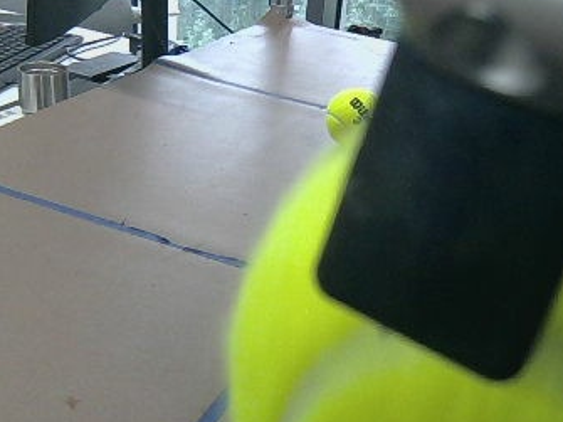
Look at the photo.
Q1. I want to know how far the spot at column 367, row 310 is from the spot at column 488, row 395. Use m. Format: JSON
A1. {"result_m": 0.023}

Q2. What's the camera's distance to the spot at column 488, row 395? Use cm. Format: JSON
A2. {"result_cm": 11.5}

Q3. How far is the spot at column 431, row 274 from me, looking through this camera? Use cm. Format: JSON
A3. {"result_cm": 10.6}

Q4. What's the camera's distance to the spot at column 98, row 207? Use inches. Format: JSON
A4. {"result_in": 27.3}

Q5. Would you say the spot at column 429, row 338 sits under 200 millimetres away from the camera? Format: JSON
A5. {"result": true}

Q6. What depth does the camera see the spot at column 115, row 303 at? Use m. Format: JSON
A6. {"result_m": 0.565}

